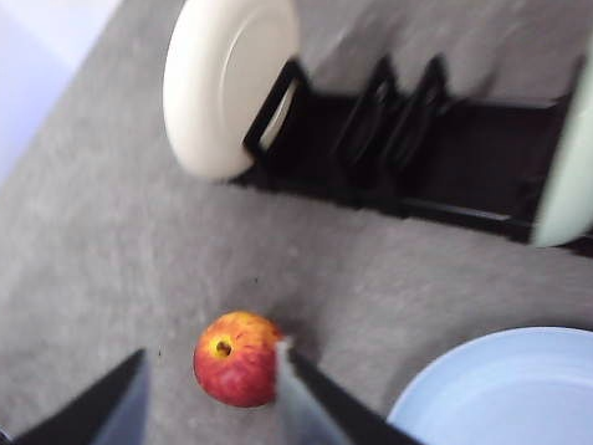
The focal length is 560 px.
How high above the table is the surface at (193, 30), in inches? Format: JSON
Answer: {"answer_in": 7}
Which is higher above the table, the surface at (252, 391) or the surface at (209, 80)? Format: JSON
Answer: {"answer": "surface at (209, 80)"}
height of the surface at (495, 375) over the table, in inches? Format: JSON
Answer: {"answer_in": 0}
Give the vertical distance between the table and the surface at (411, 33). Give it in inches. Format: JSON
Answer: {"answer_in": 0}
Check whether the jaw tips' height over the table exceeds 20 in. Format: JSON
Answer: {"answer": false}
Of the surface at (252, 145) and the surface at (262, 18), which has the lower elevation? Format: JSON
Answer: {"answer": "surface at (252, 145)"}
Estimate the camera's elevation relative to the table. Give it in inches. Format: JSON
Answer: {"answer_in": 16}
